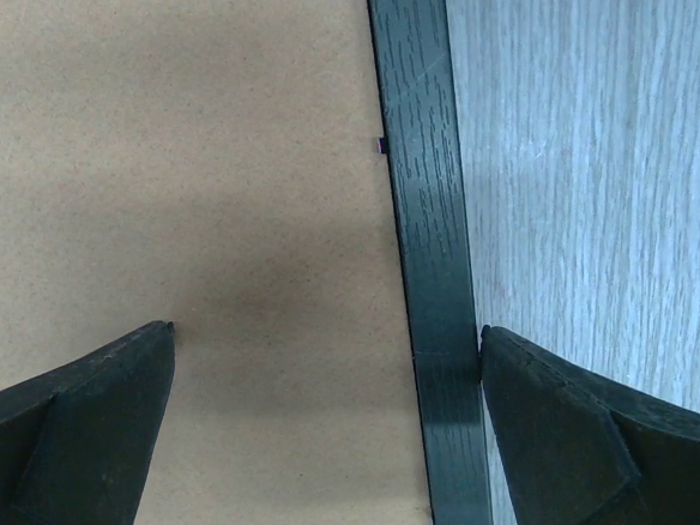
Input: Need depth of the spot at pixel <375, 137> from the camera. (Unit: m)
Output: Depth: 0.146 metres.
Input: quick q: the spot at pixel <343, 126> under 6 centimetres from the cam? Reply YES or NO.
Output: NO
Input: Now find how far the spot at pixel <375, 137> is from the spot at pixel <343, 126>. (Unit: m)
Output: Looks like 0.010 metres.
